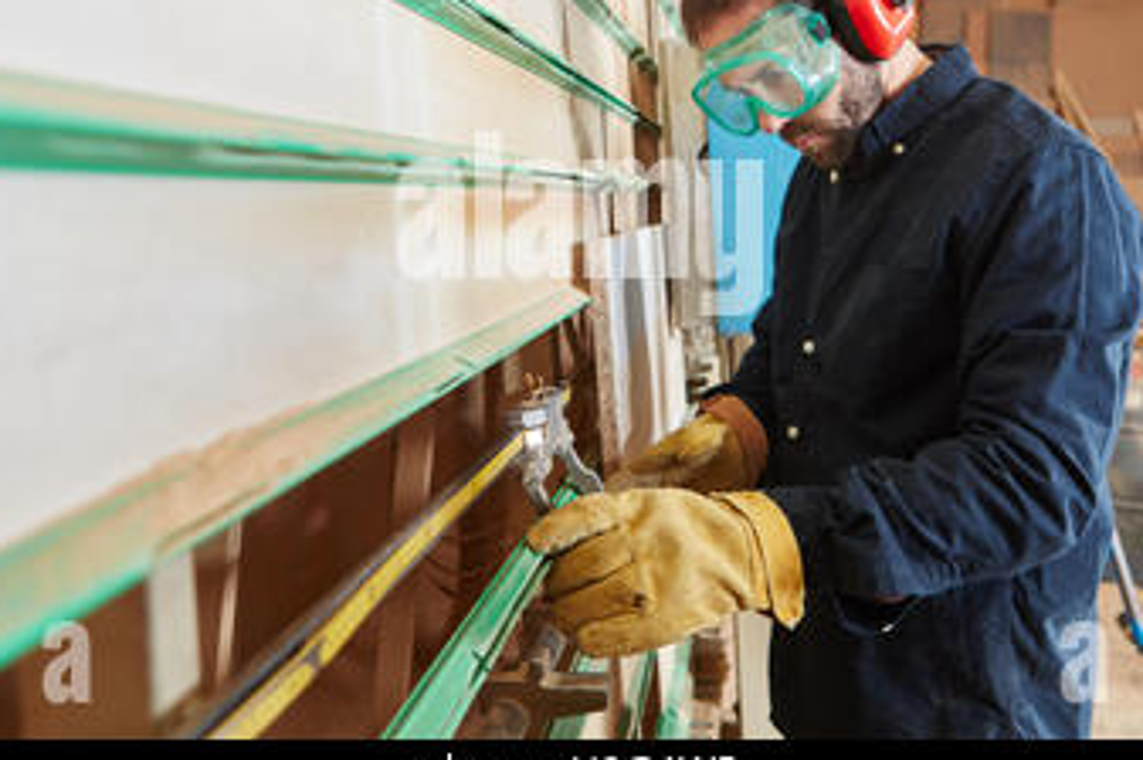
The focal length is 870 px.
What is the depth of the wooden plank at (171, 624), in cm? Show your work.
Opposite edges: (171, 556), (177, 706)
Physical size: about 10.0 cm
Size in the image = sqrt((177 - 171)^2 + (706 - 556)^2) = 150 px
Distance = focal length * physical size / size in the image = 870 * 10.0 / 150 = 58.0 cm
